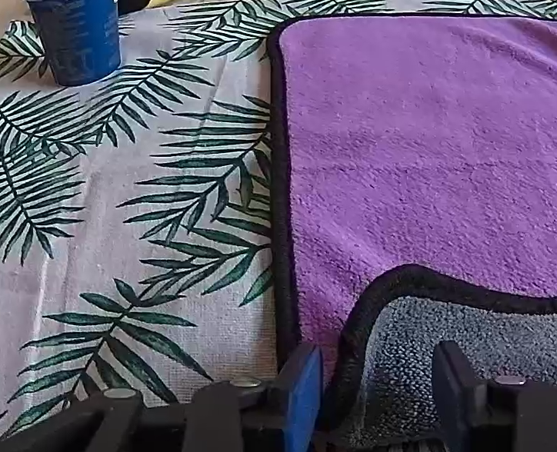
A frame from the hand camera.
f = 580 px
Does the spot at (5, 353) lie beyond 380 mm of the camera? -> No.
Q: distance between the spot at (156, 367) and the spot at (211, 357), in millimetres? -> 20 mm.
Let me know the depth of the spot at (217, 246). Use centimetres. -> 23.7 cm.
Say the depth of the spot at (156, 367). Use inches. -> 7.5 in.
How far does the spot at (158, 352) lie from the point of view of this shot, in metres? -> 0.196 m.
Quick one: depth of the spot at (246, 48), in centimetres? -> 37.4 cm.
